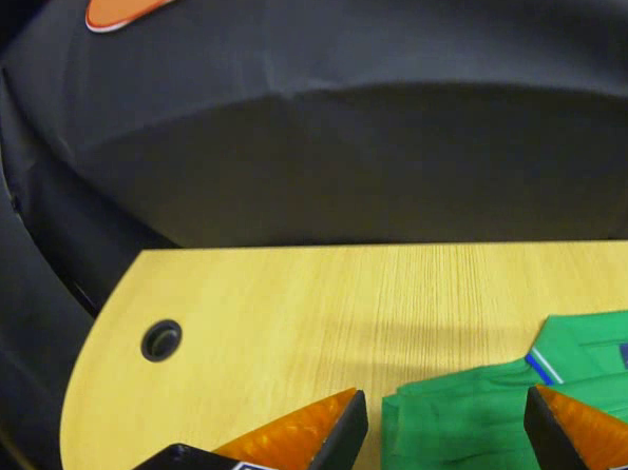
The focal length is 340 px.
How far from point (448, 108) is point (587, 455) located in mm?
250

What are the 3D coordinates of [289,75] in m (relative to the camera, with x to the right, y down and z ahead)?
(-0.031, -0.139, 0.241)

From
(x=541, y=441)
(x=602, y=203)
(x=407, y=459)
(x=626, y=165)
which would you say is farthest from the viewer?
(x=602, y=203)

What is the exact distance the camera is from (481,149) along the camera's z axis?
23.3 centimetres

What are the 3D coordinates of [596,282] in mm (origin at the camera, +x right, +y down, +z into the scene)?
(240, 46, 213)

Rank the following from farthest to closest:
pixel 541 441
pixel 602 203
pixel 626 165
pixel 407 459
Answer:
1. pixel 602 203
2. pixel 626 165
3. pixel 407 459
4. pixel 541 441

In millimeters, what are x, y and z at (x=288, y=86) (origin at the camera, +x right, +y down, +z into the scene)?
(-31, -130, 248)

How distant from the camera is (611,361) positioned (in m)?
0.15

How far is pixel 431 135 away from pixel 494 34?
0.10m

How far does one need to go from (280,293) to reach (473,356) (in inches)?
7.09

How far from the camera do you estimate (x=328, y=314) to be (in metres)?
0.28

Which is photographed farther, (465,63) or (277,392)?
(277,392)

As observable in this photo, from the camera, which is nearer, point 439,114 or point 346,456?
point 346,456

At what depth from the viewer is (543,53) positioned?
6.56 inches

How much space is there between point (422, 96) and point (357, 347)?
217mm

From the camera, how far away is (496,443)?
144 millimetres

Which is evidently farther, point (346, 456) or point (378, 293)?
point (378, 293)

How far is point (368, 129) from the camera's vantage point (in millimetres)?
253

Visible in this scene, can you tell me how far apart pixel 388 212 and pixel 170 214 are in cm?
25.8

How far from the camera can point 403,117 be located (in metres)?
0.24

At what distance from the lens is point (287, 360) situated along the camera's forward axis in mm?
248

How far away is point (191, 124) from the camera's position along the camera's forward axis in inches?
11.49

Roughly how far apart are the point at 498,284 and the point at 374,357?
0.419 ft
